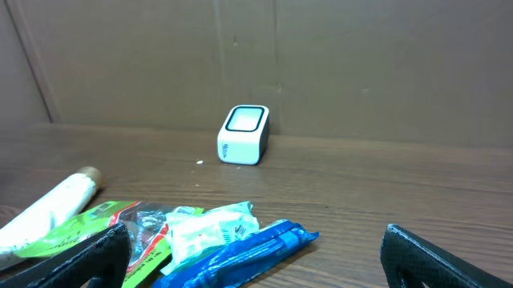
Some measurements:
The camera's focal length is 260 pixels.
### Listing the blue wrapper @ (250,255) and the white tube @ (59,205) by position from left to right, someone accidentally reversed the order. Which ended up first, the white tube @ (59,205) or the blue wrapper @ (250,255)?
the blue wrapper

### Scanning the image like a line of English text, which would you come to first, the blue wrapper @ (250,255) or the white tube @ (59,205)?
the white tube

